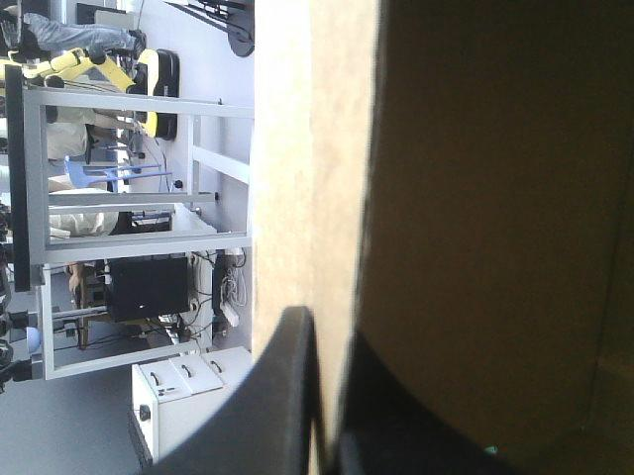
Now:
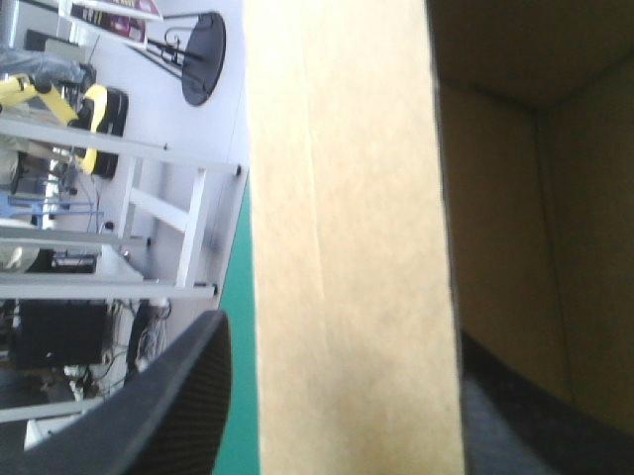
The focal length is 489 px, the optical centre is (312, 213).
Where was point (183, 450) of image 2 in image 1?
on the gripper
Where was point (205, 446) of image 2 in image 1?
on the gripper
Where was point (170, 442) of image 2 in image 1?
on the gripper
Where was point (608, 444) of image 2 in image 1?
on the gripper
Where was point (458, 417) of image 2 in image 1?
on the gripper
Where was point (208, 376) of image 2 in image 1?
on the gripper
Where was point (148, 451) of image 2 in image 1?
on the gripper
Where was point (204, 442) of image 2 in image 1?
on the gripper
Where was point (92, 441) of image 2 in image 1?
on the gripper
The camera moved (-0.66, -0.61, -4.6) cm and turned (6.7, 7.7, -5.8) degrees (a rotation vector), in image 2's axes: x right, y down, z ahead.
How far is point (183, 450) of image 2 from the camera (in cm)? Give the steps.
Match in image 1: it moves with the camera, so can't triangulate
Depth by eye: about 8.4 cm
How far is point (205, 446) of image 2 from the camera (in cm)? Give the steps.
Match in image 1: it moves with the camera, so can't triangulate
Depth by eye: about 9.8 cm
